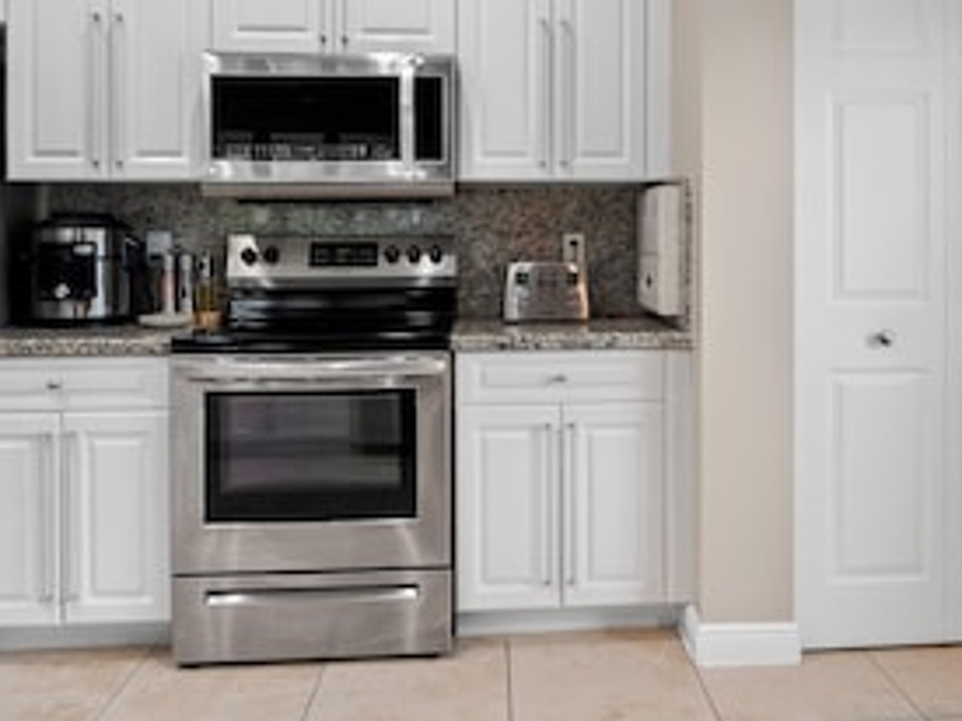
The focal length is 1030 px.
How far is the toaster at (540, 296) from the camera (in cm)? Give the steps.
Edges: (503, 292), (587, 292)
Physical span ≈ 28.1 cm
Span in the image = 587 - 503 = 84 px
Depth = focal length × physical span / span in the image = 1030 × 28.1 / 84 = 344.6 cm
